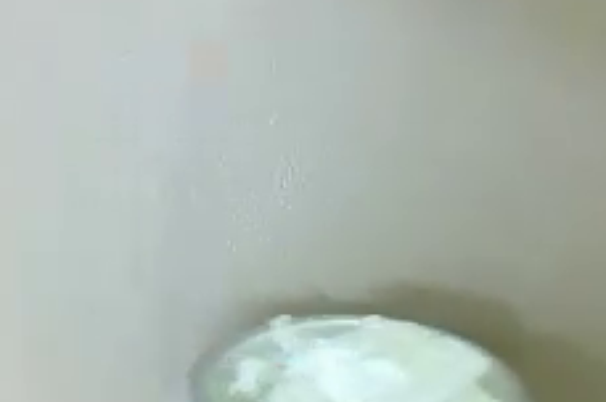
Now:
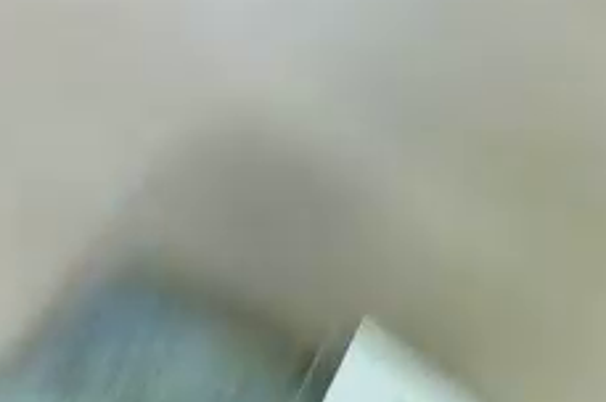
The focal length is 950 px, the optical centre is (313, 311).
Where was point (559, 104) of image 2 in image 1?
out of view
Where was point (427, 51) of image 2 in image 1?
out of view
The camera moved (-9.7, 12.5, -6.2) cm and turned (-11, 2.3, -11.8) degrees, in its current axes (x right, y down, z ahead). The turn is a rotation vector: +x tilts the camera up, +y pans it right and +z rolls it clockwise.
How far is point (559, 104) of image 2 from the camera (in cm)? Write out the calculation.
In image 1: out of view, so can't triangulate
Depth by eye ≈ 25.6 cm
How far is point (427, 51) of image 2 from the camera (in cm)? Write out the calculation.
In image 1: out of view, so can't triangulate
Depth by eye ≈ 25.5 cm
